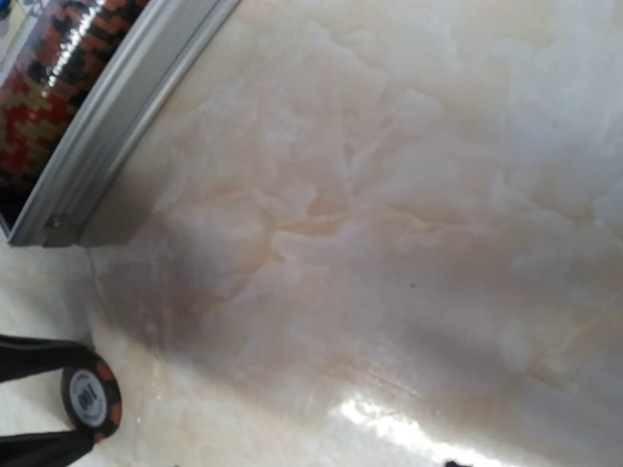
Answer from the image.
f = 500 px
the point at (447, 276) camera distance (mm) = 139
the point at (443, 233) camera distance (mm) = 139
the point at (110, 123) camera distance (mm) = 172
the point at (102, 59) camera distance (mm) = 163
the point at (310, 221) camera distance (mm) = 159
